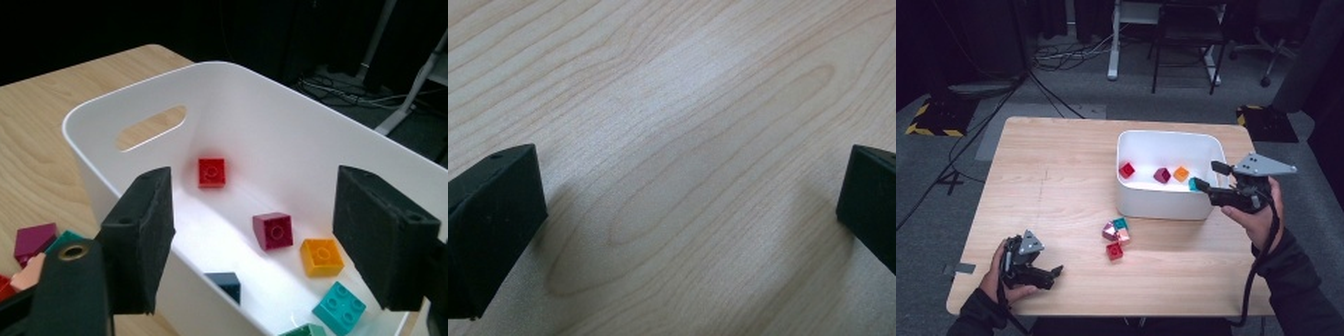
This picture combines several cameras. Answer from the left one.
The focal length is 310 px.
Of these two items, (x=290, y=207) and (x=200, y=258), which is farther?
(x=290, y=207)

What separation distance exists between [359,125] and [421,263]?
0.202 metres

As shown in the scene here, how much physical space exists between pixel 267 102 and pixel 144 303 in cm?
25.6

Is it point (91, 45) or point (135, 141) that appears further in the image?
point (91, 45)

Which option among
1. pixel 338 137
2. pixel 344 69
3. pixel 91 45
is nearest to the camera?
pixel 338 137

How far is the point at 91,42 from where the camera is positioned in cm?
113.1

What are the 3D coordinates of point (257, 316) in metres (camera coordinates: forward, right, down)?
(0.275, 0.030, 0.131)

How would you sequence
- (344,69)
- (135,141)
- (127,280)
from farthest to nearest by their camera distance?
1. (344,69)
2. (135,141)
3. (127,280)

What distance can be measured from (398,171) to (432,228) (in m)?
0.200

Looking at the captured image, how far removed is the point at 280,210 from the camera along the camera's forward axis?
0.354m

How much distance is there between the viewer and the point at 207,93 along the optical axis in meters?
0.325

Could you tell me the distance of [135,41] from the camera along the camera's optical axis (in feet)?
4.241

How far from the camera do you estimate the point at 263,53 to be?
5.290ft

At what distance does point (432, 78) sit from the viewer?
1674 mm

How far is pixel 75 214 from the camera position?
1.114 feet

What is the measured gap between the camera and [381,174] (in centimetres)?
25.3

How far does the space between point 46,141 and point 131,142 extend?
111mm

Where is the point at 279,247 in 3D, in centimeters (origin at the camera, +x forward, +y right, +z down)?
(31.3, 5.6, 8.0)

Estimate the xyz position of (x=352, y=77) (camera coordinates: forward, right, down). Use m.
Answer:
(2.220, 0.923, -0.655)

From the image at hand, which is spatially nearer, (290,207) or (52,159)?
(290,207)

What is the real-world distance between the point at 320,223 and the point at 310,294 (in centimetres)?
7.2

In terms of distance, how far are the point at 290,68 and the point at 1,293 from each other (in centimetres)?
173.0

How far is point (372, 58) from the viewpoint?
1.970 meters
